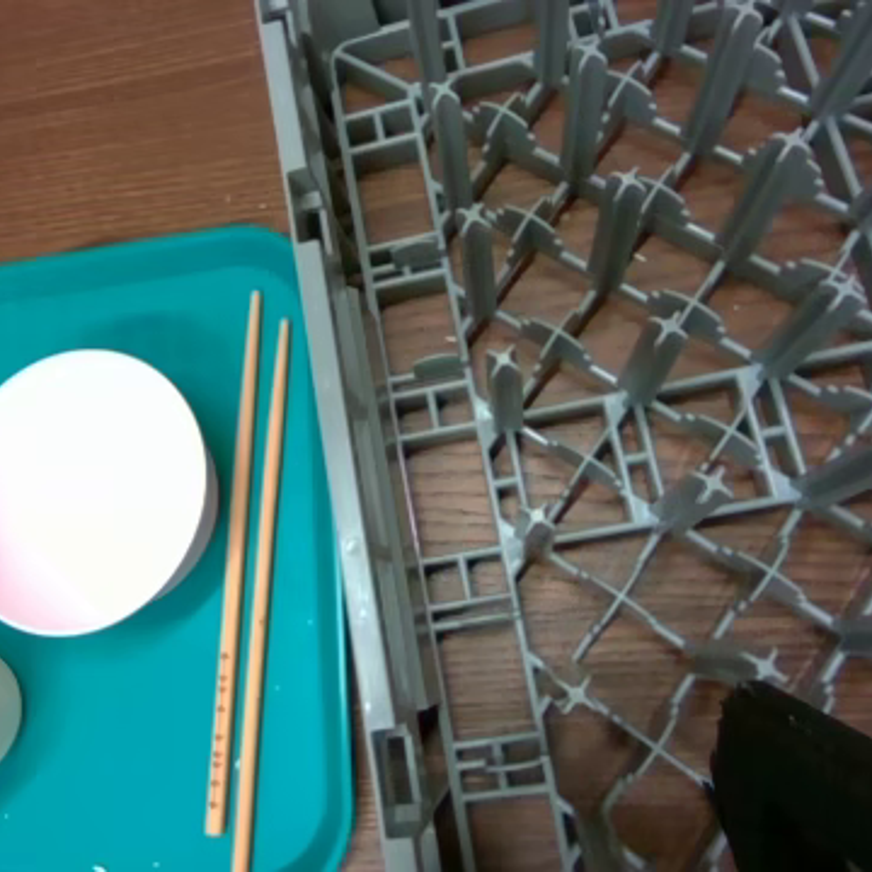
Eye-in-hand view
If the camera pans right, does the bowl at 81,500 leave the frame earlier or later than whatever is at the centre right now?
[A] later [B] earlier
[B]
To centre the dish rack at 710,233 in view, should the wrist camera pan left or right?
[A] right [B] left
[A]
